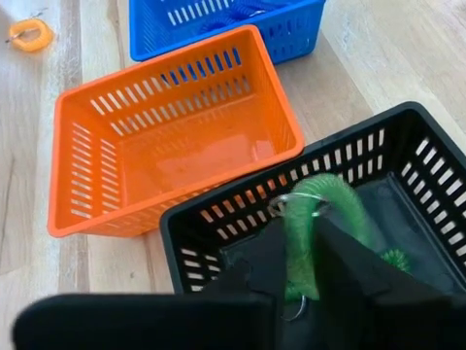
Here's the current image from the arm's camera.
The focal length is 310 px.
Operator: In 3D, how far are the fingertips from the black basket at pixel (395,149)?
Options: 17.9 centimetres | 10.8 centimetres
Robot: 10.8 centimetres
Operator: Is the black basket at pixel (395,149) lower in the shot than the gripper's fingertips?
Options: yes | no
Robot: no
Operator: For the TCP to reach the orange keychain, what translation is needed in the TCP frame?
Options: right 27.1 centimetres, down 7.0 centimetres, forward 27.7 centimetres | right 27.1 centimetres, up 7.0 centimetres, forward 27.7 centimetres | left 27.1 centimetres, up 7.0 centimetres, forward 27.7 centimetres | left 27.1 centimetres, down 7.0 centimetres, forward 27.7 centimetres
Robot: left 27.1 centimetres, up 7.0 centimetres, forward 27.7 centimetres
